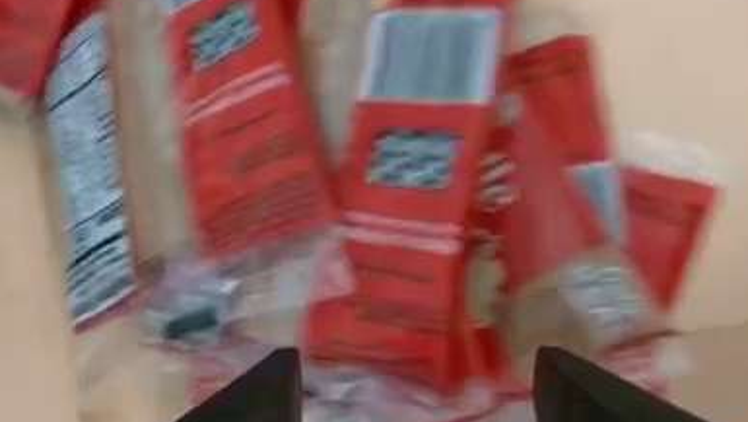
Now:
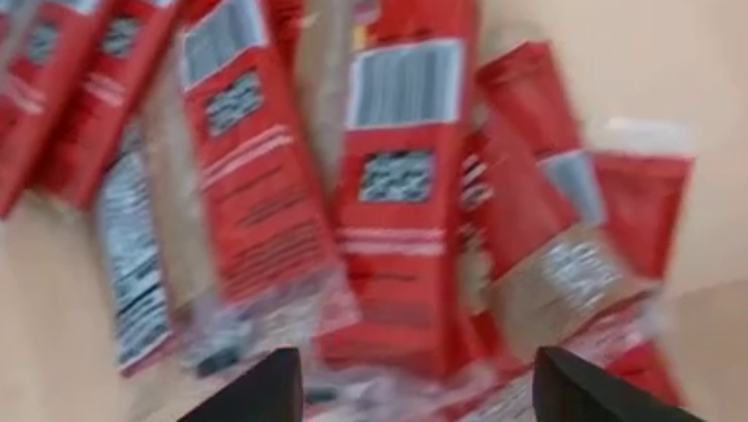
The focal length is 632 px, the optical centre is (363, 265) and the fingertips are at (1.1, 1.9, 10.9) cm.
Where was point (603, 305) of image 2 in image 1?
[619, 338]
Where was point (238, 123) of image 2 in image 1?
[226, 57]
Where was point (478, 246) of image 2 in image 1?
[493, 252]
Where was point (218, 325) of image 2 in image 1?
[191, 283]
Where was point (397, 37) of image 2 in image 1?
out of view
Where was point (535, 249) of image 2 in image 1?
[554, 266]
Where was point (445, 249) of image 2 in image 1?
[458, 249]
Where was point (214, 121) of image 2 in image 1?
[198, 53]
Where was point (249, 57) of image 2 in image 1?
out of view
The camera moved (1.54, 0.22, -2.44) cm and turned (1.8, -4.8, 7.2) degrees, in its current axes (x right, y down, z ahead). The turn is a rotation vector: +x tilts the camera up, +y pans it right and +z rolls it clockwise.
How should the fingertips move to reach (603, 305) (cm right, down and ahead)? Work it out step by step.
In image 1: (619, 338)
Lens distortion: small
Corrected for the turn = (619, 338) rotated by (-1.8, 4.8, -7.2) degrees = (693, 324)
Disparity in x = 693 - 603 = 90 px
Pixels from centre = 693 - 363 = 330 px
Depth = (focal length × move right - pixels from centre × move ahead) / disparity = (632 × 1.54 - 330 × (-2.44)) / 90 = (973.28 - (-805.2)) / 90 = 1778.48 / 90 = 19.8 cm
Right of the camera = (x - centre x) × depth / focal length = (603 - 363) × 19.8 / 632 = 7.5 cm
Down from the camera = (y - centre y) × depth / focal length = (305 - 265) × 19.8 / 632 = 1.3 cm
From the fingertips = (right, down, depth) - fingertips = (7.5, 1.3, 19.8) - (1.1, 1.9, 10.9) = (6.4, -0.6, 8.9) cm
Is that point where the fingertips would close? no
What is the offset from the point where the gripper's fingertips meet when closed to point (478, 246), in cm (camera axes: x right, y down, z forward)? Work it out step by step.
In image 1: (493, 252)
Lens distortion: small
Corrected for the turn = (493, 252) rotated by (-1.8, 4.8, -7.2) degrees = (548, 252)
Disparity in x = 548 - 478 = 70 px
Pixels from centre = 548 - 363 = 185 px
Depth = (focal length × move right - pixels from centre × move ahead) / disparity = (632 × 1.54 - 185 × (-2.44)) / 70 = (973.28 - (-451.4)) / 70 = 1424.68 / 70 = 20.4 cm
Right of the camera = (x - centre x) × depth / focal length = (478 - 363) × 20.4 / 632 = 3.7 cm
Down from the camera = (y - centre y) × depth / focal length = (246 - 265) × 20.4 / 632 = -0.6 cm
From the fingertips = (right, down, depth) - fingertips = (3.7, -0.6, 20.4) - (1.1, 1.9, 10.9) = (2.6, -2.5, 9.5) cm
Is that point where the fingertips would close? no
